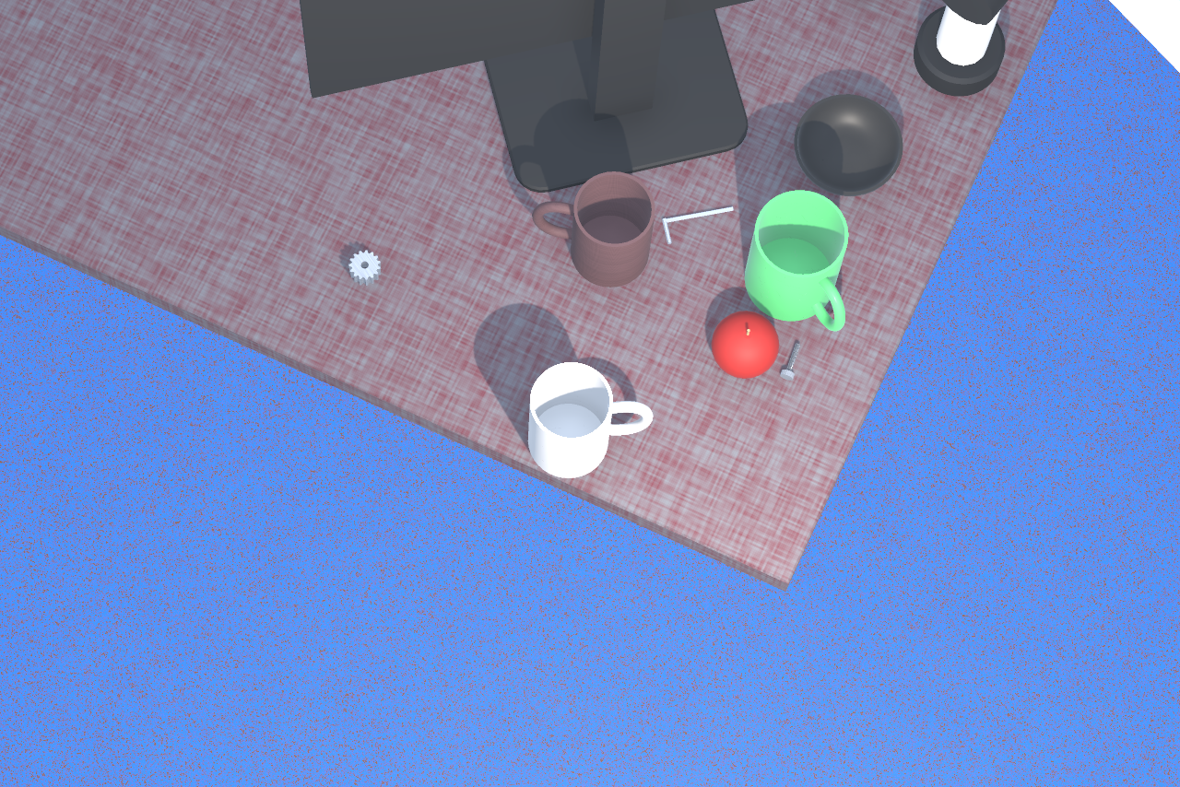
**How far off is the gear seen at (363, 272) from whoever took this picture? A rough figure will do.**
284 cm.

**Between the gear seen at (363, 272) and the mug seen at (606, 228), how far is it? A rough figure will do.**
22 cm.

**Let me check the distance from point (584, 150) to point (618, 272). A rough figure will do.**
13 cm.

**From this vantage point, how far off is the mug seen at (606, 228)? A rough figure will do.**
287 cm.

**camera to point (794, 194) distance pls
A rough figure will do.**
277 cm.

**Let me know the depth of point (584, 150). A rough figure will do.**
289 cm.

